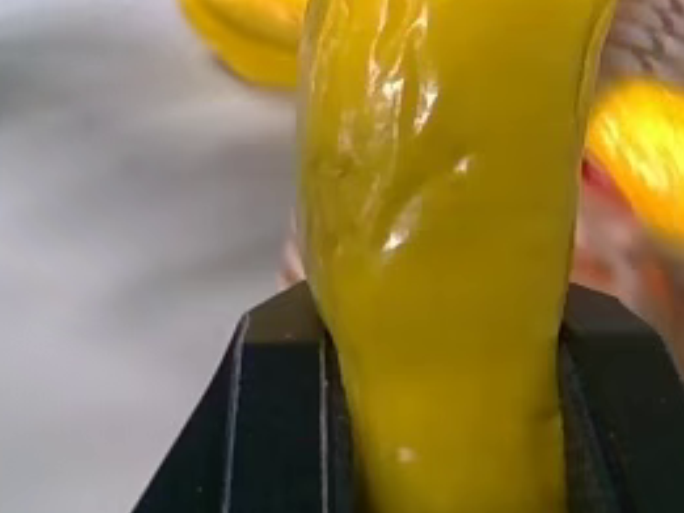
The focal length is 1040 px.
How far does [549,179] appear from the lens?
0.234 ft

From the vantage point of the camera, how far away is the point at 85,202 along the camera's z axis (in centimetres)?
31.7

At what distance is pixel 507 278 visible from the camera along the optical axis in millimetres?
70

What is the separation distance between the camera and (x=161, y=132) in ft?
1.158

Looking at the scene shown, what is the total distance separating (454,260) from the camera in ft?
0.227

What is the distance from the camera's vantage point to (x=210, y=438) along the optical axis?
6.4 cm

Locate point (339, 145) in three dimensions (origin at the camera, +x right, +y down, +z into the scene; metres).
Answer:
(0.000, -0.008, 0.071)

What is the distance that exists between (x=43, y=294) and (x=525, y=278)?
0.768ft

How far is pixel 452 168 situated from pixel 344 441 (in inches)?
0.76

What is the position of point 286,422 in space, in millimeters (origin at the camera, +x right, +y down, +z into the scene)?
(-3, 10, 65)

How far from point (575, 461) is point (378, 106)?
0.088 ft

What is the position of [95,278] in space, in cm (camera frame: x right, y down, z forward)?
(-7.0, 0.6, 29.1)

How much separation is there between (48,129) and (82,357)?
4.28 inches

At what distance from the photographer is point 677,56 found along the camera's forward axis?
0.313 meters

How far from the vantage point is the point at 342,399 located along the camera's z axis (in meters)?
0.069

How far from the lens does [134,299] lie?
0.287 meters
